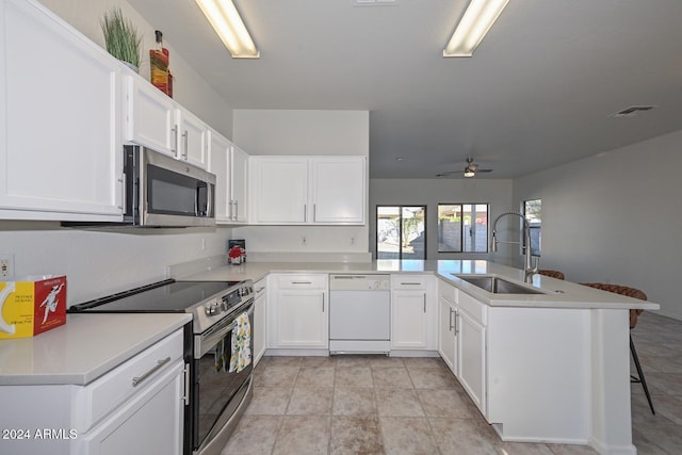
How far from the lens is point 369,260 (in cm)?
362

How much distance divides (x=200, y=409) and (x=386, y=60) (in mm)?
2704

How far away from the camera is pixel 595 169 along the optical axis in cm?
584

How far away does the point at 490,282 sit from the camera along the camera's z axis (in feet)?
9.27

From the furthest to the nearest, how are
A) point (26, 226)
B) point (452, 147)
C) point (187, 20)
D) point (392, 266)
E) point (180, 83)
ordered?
point (452, 147)
point (392, 266)
point (180, 83)
point (187, 20)
point (26, 226)

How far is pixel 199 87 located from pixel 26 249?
2039mm

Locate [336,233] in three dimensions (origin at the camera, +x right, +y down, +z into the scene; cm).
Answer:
(-6, 8, 368)

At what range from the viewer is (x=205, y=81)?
2881 mm

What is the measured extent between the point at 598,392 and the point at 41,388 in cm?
261

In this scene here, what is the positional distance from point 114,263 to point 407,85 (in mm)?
2792

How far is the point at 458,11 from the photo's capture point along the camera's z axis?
1936 millimetres

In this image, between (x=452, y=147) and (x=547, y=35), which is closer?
(x=547, y=35)

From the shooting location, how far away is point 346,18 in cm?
201

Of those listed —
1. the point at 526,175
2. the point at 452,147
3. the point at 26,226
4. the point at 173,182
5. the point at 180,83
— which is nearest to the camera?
the point at 26,226

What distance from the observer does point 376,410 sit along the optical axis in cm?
220

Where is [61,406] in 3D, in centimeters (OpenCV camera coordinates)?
(-82, 52, 89)

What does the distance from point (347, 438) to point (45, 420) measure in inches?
62.1

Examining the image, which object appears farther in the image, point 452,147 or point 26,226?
point 452,147

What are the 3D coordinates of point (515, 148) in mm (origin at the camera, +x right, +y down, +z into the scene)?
(3078, -1393, 5352)

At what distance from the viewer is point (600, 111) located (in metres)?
3.55

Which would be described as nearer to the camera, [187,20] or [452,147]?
[187,20]

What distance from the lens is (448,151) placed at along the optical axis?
5.59 meters

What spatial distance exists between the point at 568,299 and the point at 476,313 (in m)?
0.53
